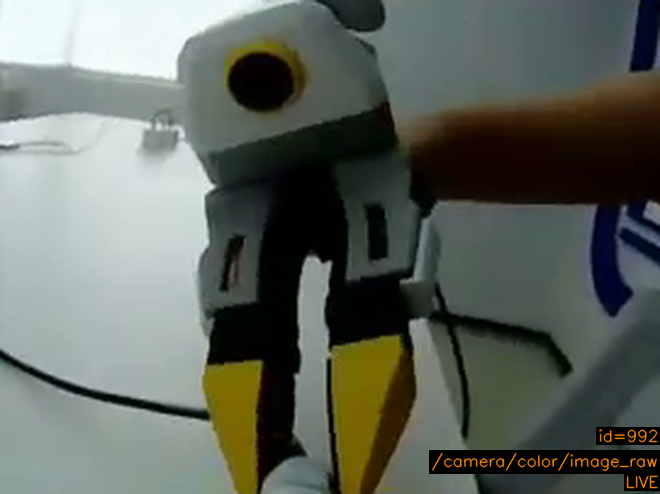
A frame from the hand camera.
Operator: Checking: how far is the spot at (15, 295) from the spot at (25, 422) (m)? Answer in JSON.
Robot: {"estimate_m": 0.183}
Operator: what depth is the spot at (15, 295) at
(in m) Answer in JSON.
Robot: {"estimate_m": 0.397}
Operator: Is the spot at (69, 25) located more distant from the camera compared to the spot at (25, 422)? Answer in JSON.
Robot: {"estimate": true}
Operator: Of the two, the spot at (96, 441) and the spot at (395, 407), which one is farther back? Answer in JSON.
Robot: {"estimate": "spot at (96, 441)"}
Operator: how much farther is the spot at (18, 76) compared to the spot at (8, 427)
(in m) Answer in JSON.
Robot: {"estimate_m": 2.054}
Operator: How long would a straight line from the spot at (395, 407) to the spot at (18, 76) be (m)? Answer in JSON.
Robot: {"estimate_m": 2.903}
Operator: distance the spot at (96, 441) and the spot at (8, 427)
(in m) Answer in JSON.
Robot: {"estimate_m": 0.056}
